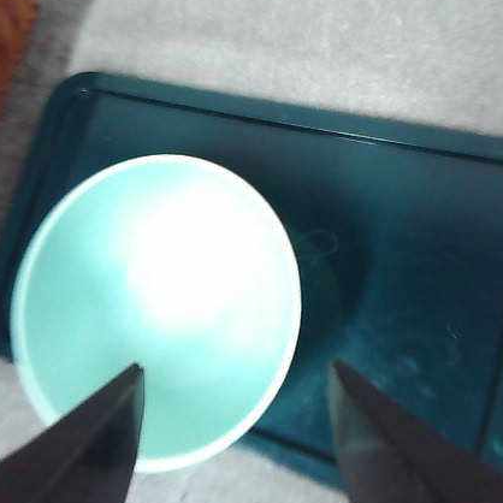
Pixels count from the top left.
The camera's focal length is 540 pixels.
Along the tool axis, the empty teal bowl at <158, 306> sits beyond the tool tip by 5.3 in.
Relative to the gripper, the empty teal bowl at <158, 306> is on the left.
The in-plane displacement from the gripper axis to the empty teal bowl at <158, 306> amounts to 1.5 in left and 2.0 in down.
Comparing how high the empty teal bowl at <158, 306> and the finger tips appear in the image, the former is higher.
